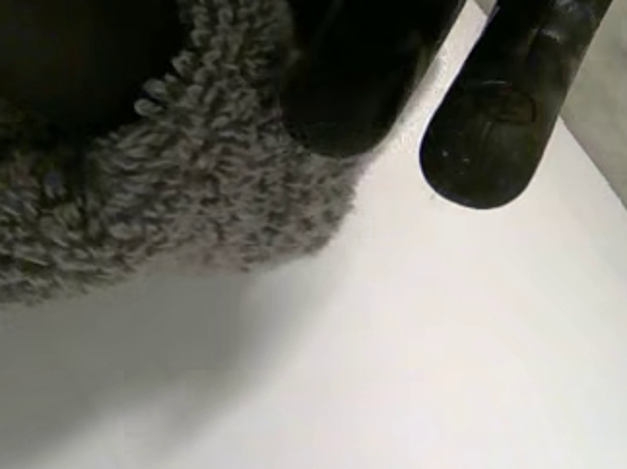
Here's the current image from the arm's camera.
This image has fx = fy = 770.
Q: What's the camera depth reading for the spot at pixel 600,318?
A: 45.6 centimetres
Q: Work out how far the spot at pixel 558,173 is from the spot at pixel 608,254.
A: 6.2 centimetres
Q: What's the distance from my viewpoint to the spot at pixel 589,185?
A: 56.2 centimetres
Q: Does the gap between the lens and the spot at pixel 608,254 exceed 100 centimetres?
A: No
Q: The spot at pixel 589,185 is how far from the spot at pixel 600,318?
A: 13.8 centimetres
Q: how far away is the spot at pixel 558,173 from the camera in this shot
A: 52.8 centimetres
